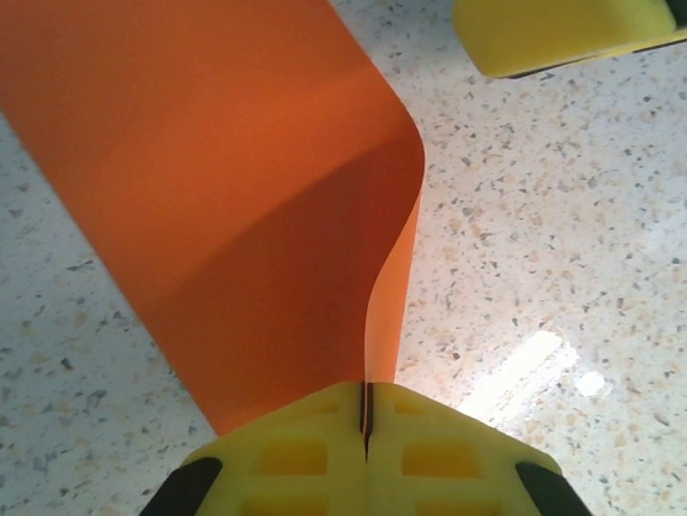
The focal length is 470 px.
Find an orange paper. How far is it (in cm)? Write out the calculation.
Pixel: (220, 136)
Edges: (88, 237), (363, 53)
Span in pixels = √((363 - 88)² + (237 - 53)²) = 331 px
Real span ≈ 9.7 cm
Depth = focal length × real span / span in pixels = 470 × 9.7 / 331 = 13.8 cm
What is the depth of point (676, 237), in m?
0.158
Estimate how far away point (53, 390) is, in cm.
12.3
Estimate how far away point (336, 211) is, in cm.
13.8
